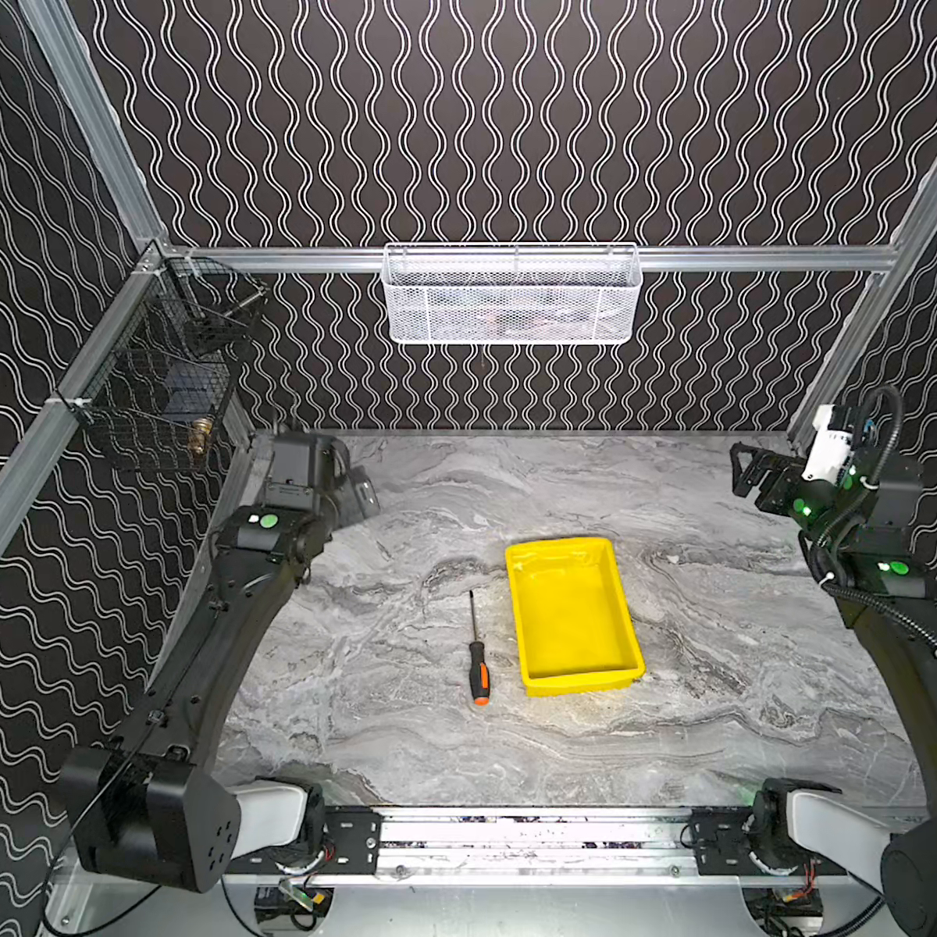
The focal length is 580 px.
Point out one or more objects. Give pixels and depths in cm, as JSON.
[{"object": "white wire mesh basket", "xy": [530, 294], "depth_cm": 61.6}, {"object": "black wire basket", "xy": [158, 393], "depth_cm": 95.8}]
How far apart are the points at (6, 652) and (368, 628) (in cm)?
45.9
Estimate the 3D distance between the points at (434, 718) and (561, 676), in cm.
20.0
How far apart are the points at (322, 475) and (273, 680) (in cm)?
45.0
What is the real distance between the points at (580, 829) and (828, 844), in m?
0.306
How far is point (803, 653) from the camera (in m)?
0.926
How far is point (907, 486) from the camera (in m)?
0.544
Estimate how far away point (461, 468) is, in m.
1.187
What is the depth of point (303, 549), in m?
0.547
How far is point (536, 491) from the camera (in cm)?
114.1
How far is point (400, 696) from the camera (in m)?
0.883
